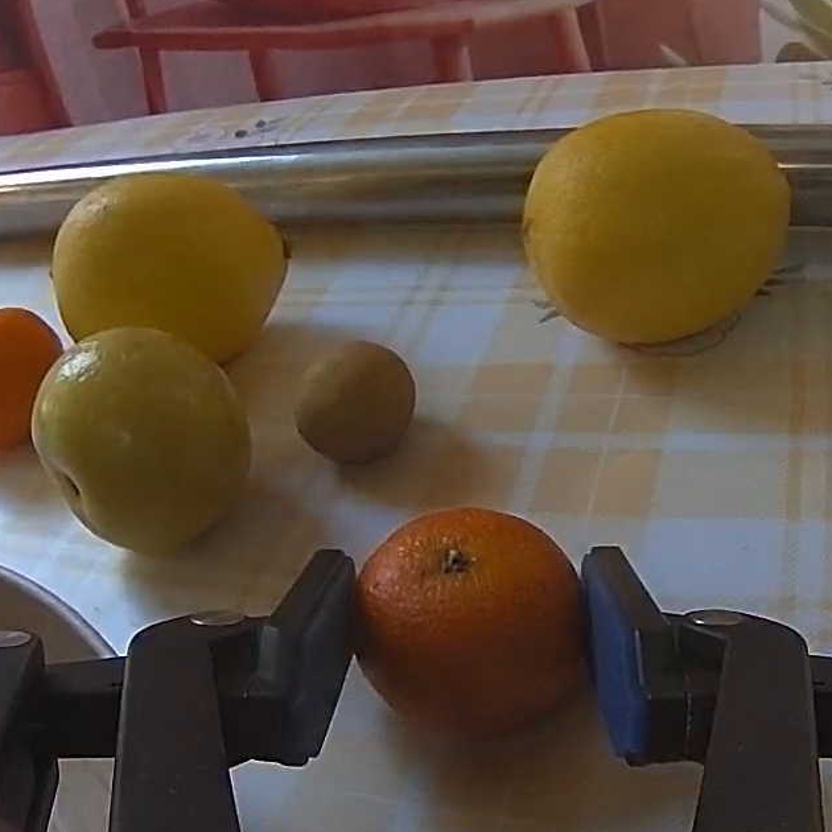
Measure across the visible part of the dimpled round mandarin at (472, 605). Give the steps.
Actual span ≈ 3.2 cm
Endpoints: (472, 507), (472, 734)
Span in the image = 734 − 507 = 227 px
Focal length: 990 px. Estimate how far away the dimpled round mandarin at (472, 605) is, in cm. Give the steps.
Depth = focal length × actual span ÷ span in the image = 990 × 3.2 ÷ 227 = 14.0 cm
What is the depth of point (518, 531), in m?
0.139
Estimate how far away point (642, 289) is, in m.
0.211
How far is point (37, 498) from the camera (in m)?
0.232
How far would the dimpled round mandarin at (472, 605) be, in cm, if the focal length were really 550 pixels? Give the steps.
Depth = focal length × actual span ÷ span in the image = 550 × 3.2 ÷ 227 = 7.8 cm
